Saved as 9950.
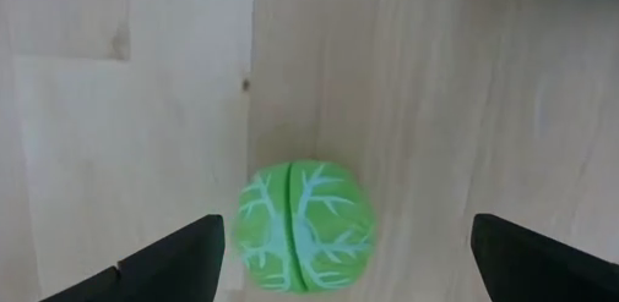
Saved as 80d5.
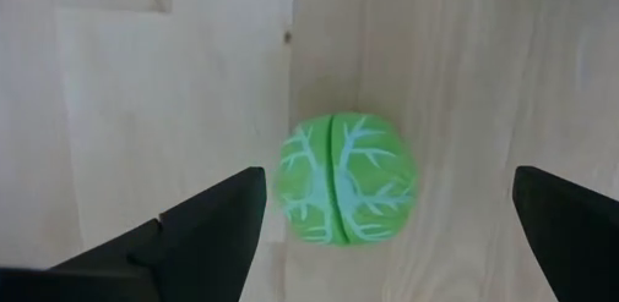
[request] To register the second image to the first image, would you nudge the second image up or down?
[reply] down
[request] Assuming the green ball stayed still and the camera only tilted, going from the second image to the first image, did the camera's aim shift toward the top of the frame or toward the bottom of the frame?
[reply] toward the top of the frame
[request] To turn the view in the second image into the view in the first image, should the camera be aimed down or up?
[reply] up
